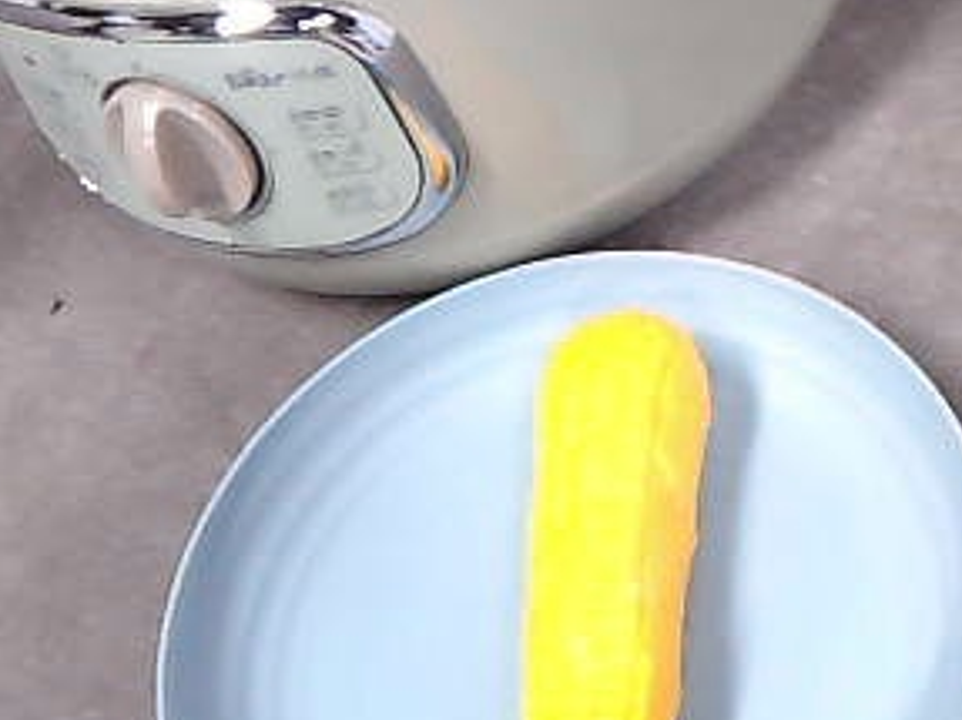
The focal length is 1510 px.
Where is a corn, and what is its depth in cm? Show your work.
Location: (621, 567)
Edges: (528, 571), (692, 580)
Apparent span = √((692 - 528)² + (580 - 571)²) = 164 px
True span ≈ 3.8 cm
Distance = focal length · true span / apparent span = 1510 · 3.8 / 164 = 35.0 cm
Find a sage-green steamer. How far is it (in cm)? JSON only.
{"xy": [621, 15], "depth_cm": 35.5}
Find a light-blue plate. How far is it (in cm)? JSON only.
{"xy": [323, 651], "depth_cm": 38.6}
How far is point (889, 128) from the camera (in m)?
0.43
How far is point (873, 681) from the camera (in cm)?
34.4
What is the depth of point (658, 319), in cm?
37.2
